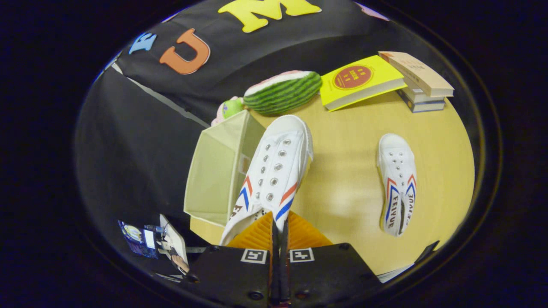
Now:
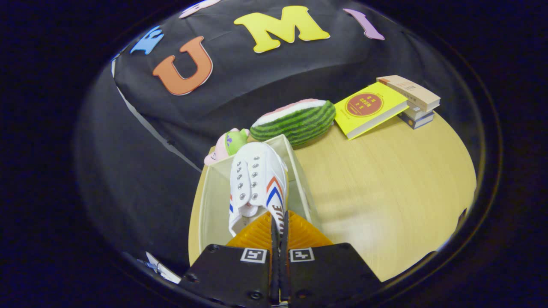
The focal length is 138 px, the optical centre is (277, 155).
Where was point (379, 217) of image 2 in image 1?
[327, 194]
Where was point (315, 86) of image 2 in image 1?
[312, 56]
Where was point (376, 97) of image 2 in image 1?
[367, 70]
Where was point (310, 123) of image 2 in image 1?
[285, 94]
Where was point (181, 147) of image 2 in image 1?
[196, 114]
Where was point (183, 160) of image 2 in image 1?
[199, 123]
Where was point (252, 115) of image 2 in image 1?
[253, 84]
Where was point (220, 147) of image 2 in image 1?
[219, 114]
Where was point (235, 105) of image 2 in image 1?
[237, 77]
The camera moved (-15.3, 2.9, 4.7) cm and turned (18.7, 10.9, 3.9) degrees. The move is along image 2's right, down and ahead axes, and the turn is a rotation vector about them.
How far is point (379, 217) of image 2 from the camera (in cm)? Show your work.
Same point in image 1: (327, 194)
Lens distortion: too large to triangulate
Depth ≈ 21.0 cm
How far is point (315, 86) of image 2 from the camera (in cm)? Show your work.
Same point in image 1: (312, 56)
Lens distortion: too large to triangulate
Depth ≈ 53.9 cm
